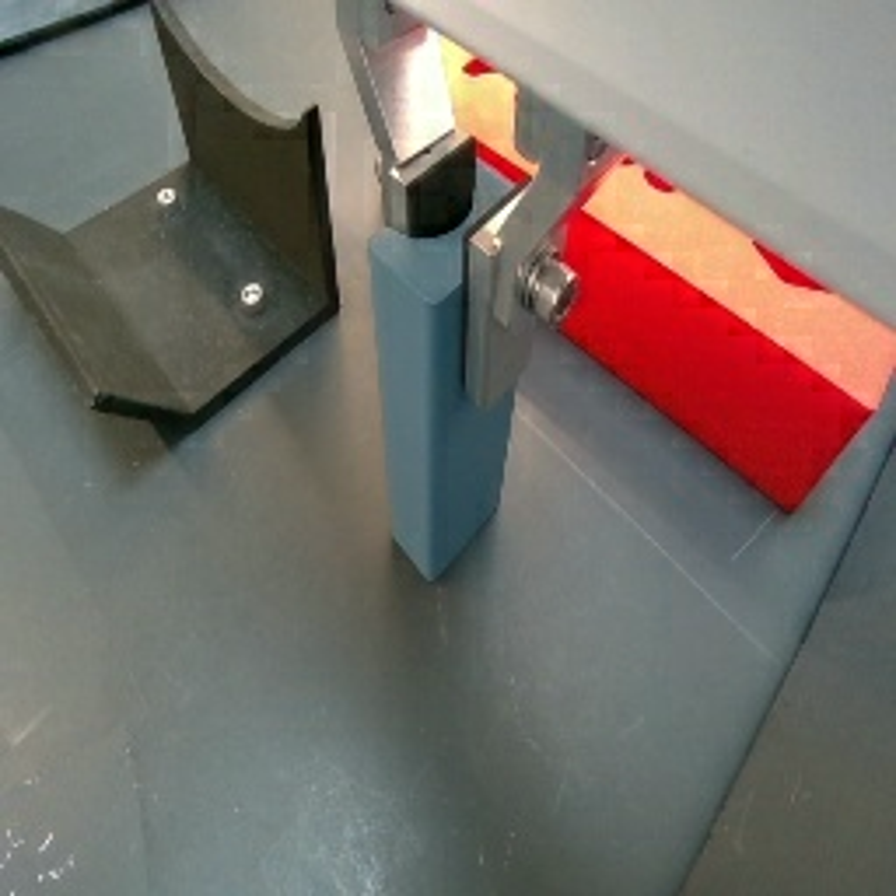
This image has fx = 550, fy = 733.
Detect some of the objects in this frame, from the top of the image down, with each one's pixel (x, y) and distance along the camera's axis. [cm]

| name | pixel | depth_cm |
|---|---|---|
| black plastic bracket | [183, 292] | 24.9 |
| red box | [768, 369] | 19.3 |

